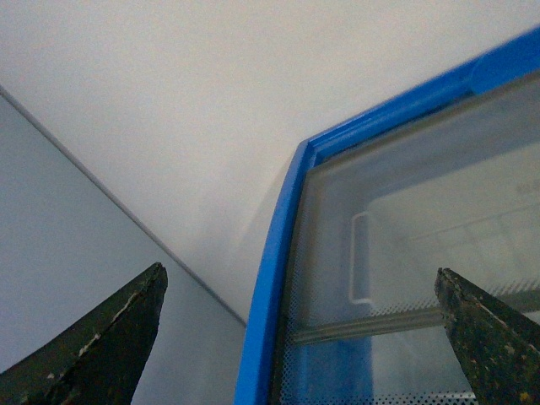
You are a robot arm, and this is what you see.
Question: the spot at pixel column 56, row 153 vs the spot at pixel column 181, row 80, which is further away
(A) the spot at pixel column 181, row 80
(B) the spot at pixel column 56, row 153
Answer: (B) the spot at pixel column 56, row 153

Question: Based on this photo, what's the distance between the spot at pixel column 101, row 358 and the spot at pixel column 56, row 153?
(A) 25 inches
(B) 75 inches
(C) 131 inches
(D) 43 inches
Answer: (A) 25 inches

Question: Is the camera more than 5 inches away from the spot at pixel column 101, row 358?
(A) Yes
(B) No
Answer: (B) No

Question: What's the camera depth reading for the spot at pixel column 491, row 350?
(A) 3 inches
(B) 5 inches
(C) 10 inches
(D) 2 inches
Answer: (A) 3 inches

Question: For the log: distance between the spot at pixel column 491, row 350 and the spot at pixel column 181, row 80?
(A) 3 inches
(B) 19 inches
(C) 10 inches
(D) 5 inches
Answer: (B) 19 inches

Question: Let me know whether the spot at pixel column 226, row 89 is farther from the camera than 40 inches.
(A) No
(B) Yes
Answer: (A) No

